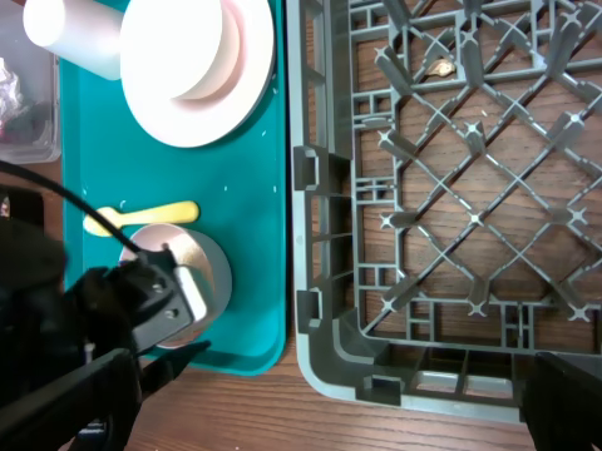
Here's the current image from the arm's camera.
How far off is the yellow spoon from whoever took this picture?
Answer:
417 millimetres.
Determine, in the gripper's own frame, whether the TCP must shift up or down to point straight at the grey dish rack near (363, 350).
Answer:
Down.
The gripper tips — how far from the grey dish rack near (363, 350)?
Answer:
228 millimetres.
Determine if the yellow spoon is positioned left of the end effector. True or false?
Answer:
True.
